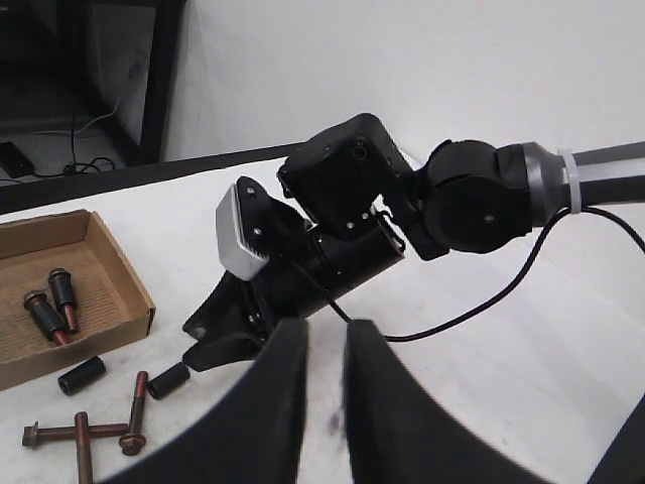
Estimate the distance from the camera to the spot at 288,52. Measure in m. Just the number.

1.137

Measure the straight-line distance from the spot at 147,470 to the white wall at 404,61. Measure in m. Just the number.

0.920

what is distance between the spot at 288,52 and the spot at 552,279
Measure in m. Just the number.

0.738

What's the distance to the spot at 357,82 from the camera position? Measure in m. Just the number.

1.007

